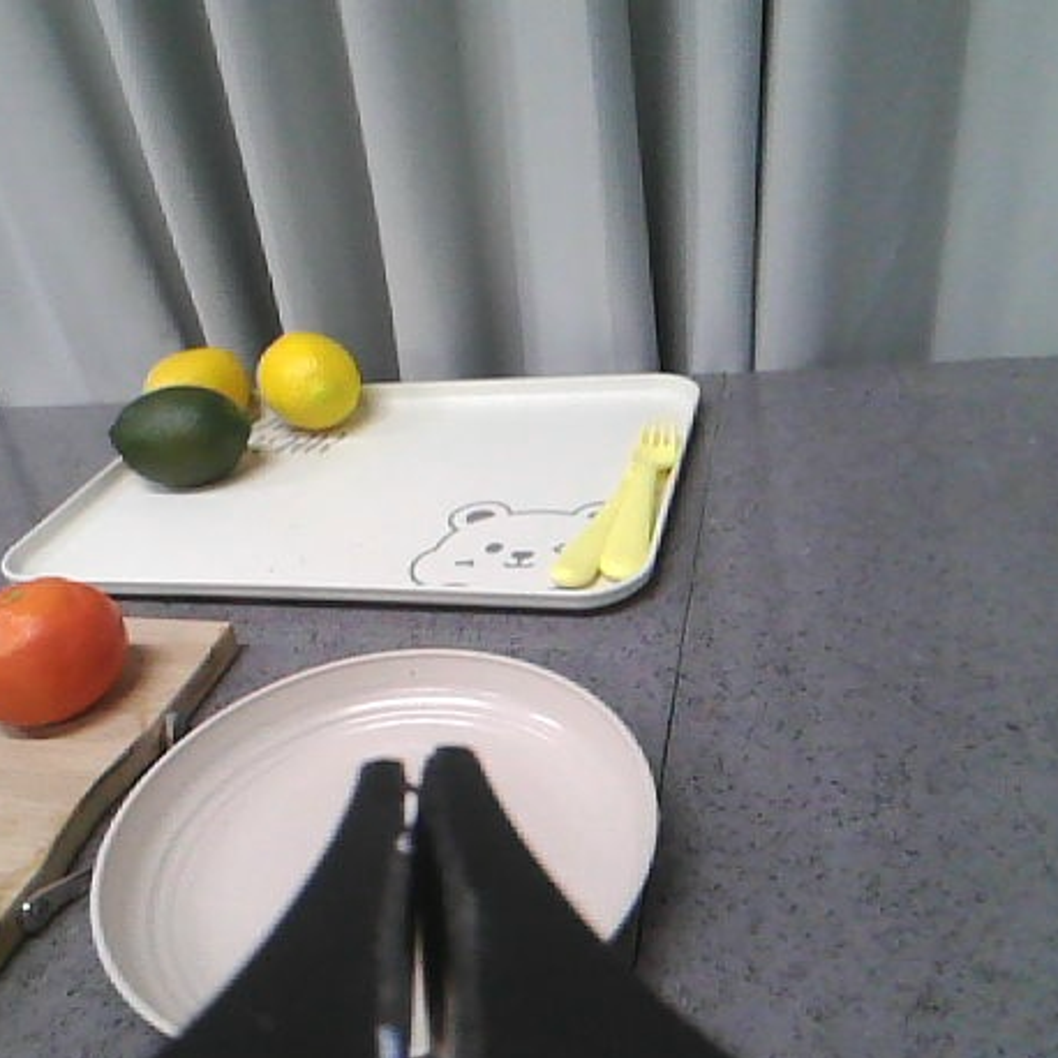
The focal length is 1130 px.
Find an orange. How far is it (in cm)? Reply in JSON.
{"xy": [40, 647], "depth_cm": 47.7}
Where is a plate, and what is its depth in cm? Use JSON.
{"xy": [215, 842], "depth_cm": 43.3}
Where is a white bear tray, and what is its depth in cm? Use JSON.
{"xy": [451, 490], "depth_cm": 65.9}
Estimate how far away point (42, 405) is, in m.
0.94
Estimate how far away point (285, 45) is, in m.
0.75
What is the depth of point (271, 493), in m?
0.70
